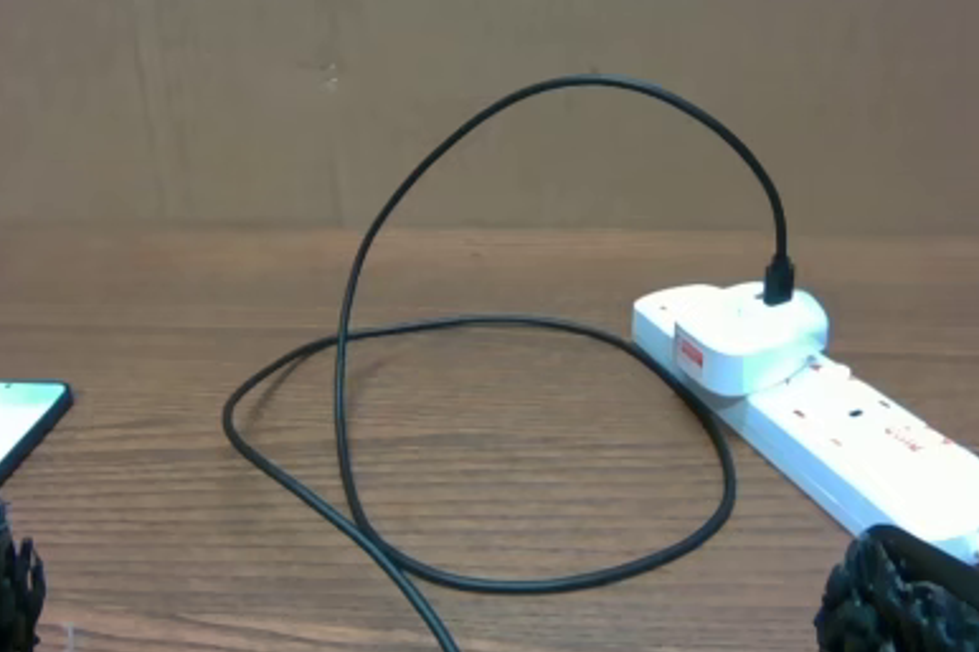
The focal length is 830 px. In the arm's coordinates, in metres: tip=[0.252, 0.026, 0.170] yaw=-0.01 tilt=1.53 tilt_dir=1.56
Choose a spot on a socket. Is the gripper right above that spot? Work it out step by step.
Socket: at (840, 432)
Where the gripper would land: below the picture
Error right in the picture ≈ 0.161 m
Error up in the picture ≈ 0.218 m
Picture right, in the arm's axes = (cos(yaw), sin(yaw)) = (cos(-0.01), sin(-0.01)) = (1.000, -0.010)
Picture up, in the arm's axes = (-sin(yaw), cos(yaw)) = (0.010, 1.000)
Move = error right * picture right + error up * picture up = 0.161 * (1.000, -0.010) + 0.218 * (0.010, 1.000) = (0.163, 0.216) m
Goal = tip + move = (0.252, 0.026) + (0.163, 0.216) = (0.415, 0.242) m
Length of the move = sqrt(0.163^2 + 0.216^2) = 0.271 m
Lined up (within 0.02 m)? 0.271 >= 0.02, so no
